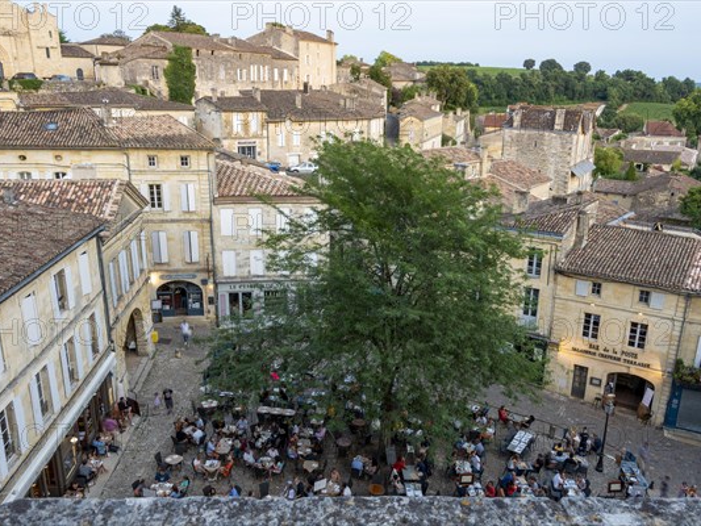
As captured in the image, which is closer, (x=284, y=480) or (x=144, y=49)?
(x=284, y=480)

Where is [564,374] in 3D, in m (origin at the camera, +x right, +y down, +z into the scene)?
(9.50, 4.92, 26.22)

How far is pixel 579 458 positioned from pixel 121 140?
2471cm

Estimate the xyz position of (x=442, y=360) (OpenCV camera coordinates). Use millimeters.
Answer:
(2485, 2642, 16023)

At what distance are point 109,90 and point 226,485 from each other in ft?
141

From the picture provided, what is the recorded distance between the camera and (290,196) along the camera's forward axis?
30806 millimetres

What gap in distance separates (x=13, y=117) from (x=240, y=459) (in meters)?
22.2

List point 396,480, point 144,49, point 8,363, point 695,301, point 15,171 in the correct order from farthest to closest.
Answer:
point 144,49 > point 15,171 > point 695,301 > point 396,480 > point 8,363

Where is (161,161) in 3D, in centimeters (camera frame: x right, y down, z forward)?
(-942, -507, 2980)

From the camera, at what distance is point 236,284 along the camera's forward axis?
103ft

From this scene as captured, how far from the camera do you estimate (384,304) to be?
669 inches

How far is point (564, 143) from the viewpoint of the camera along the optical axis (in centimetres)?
5539

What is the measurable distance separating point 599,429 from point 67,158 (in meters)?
27.2

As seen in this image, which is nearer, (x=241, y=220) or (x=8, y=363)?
(x=8, y=363)

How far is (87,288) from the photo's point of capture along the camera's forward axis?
63.9 ft

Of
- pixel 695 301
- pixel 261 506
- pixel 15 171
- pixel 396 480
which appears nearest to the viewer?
pixel 261 506

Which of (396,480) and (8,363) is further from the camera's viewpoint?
(396,480)

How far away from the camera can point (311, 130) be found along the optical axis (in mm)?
55037

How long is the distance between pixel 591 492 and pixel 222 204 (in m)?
20.9

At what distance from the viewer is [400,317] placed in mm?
17057

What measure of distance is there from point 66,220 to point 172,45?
160 feet

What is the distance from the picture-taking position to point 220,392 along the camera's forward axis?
19793 millimetres

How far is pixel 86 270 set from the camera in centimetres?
1935
